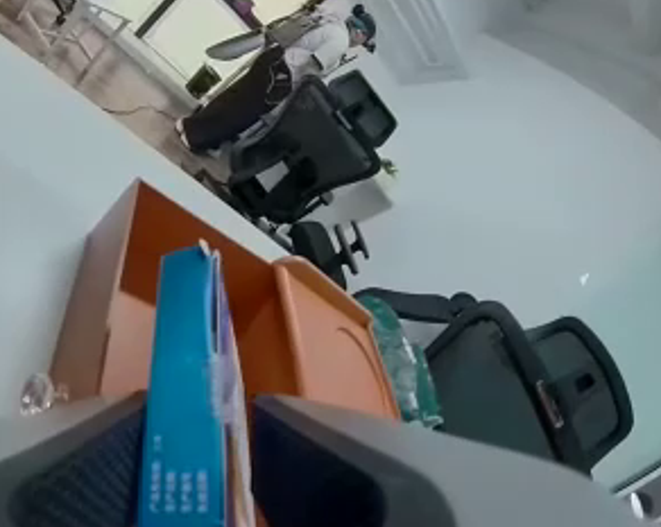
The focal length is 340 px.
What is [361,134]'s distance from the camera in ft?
4.68

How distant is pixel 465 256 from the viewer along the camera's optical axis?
87.10 inches

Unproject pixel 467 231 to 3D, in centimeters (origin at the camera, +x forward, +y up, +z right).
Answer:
(227.6, 18.9, 88.2)

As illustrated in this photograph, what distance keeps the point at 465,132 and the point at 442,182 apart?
1.585 ft

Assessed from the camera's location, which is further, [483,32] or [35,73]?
[483,32]

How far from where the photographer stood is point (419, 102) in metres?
3.02

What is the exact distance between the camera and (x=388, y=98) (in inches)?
128.93

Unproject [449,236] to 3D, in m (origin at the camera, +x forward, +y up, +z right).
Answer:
(2.333, 0.167, 0.781)

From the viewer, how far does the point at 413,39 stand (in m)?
2.91

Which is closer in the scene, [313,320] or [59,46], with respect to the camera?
[313,320]

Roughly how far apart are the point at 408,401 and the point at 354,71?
4.487ft

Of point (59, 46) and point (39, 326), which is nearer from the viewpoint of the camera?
point (39, 326)

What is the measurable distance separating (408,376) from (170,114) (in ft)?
8.11

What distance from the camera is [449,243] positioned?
7.577 ft

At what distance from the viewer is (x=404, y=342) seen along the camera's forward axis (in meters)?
0.44

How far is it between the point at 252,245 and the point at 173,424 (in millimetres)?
327

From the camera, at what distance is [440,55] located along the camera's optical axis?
9.615 ft

